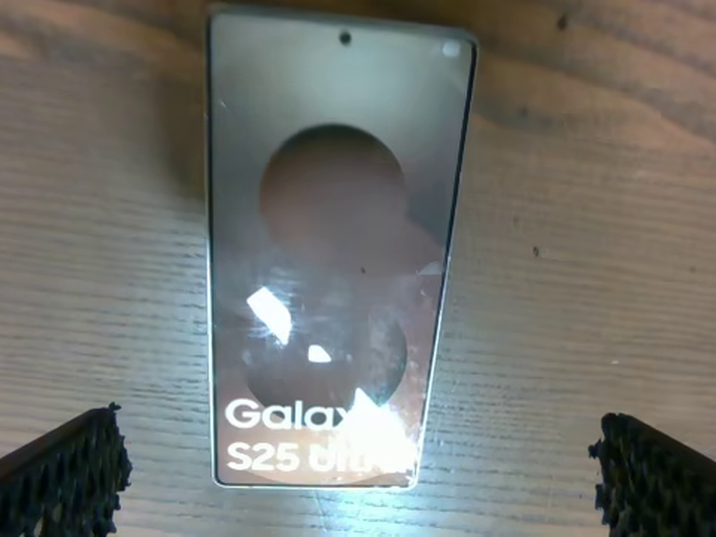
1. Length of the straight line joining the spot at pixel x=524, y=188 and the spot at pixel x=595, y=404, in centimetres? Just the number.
9.8
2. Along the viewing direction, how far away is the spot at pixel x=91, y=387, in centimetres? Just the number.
17.5
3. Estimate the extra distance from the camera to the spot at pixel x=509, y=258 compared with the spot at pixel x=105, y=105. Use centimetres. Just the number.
2.6
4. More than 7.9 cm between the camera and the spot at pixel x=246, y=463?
yes
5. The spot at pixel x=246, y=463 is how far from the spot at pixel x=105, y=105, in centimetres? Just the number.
12.4
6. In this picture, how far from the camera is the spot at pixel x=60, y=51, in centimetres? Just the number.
14.1
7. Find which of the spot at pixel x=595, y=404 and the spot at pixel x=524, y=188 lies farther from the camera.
spot at pixel x=595, y=404
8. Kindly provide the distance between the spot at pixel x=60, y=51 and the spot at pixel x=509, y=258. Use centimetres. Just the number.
15.5
